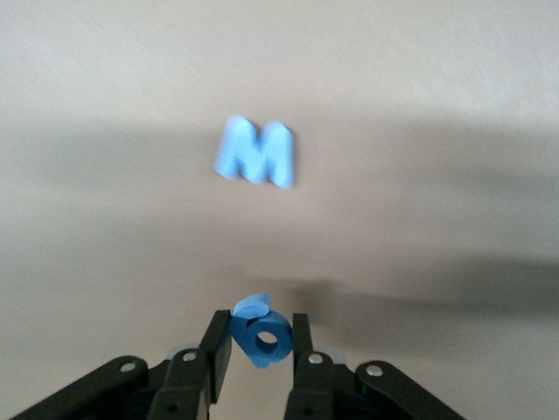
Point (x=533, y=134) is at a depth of 6.7 inches.
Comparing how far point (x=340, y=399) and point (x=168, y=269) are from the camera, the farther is point (x=168, y=269).
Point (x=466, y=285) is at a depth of 7.7 inches.
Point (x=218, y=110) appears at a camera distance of 7.0 inches.
